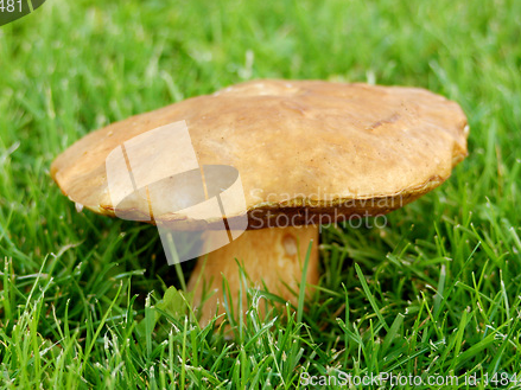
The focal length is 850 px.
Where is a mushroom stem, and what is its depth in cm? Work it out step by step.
Pixel: (259, 266)
Opposite edges: (189, 289), (317, 243)
Apparent size = sqrt((317 - 189)^2 + (289 - 243)^2) = 136 px
Real size ≈ 5.1 cm
Distance = focal length * real size / apparent size = 850 * 5.1 / 136 = 31.9 cm
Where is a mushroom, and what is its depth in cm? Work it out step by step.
Pixel: (283, 168)
Opposite edges: (69, 197), (464, 140)
Apparent size = sqrt((464 - 69)^2 + (197 - 140)^2) = 399 px
Real size ≈ 13.2 cm
Distance = focal length * real size / apparent size = 850 * 13.2 / 399 = 28.1 cm
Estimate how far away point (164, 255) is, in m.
0.35
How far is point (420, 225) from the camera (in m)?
0.35
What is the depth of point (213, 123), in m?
0.28
